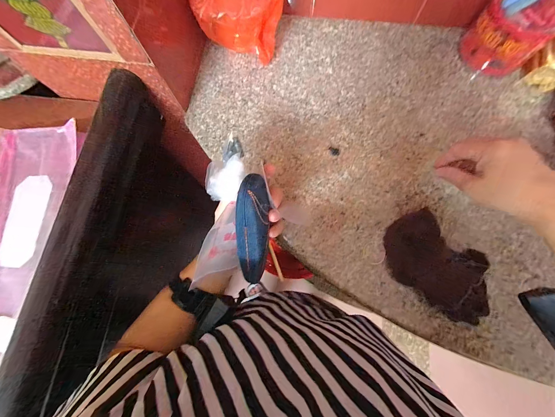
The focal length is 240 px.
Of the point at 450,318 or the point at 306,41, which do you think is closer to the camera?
the point at 450,318

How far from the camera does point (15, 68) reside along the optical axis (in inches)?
14.25

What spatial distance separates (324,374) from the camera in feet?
0.769

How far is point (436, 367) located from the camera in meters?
1.192

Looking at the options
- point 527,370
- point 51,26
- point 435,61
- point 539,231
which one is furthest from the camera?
point 435,61

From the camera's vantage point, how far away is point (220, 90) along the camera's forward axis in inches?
17.31

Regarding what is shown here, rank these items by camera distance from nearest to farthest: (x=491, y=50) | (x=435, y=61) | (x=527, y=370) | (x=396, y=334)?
(x=527, y=370), (x=491, y=50), (x=435, y=61), (x=396, y=334)

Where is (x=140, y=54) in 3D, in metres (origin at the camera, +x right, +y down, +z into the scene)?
(-0.178, -0.200, 0.309)

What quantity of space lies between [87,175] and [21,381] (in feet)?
0.754

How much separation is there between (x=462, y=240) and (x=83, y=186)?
532 mm

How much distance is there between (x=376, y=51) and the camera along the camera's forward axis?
451 millimetres

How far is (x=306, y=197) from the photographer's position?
383 millimetres

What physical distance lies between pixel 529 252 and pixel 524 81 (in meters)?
0.299

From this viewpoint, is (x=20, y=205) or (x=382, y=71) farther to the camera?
(x=382, y=71)

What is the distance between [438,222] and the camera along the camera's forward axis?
1.198 feet

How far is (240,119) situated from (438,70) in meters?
0.373

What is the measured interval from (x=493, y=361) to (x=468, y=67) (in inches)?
18.98

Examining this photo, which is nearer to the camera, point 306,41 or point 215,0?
point 215,0

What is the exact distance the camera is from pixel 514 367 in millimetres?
321

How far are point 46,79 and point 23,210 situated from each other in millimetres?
213

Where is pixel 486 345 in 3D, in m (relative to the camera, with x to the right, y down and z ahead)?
(0.288, 0.189, 0.328)

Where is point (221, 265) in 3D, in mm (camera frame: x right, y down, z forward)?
(-71, 72, 300)

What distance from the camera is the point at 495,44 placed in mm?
385
